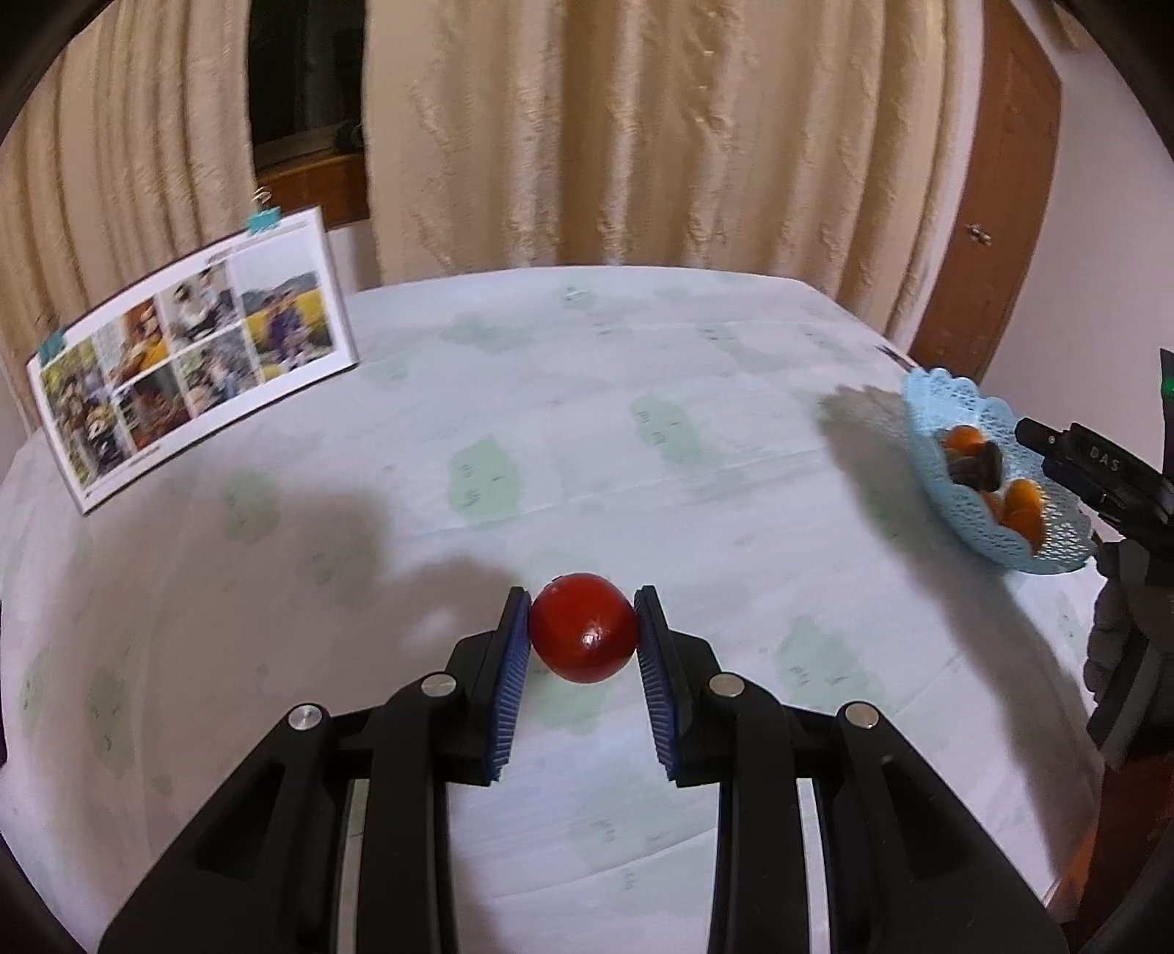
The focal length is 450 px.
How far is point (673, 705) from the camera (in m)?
0.073
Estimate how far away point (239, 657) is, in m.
0.160
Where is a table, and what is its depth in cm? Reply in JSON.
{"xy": [588, 412], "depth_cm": 30.1}
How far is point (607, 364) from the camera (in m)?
0.347
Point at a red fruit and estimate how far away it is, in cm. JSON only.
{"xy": [584, 628], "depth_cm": 10.5}
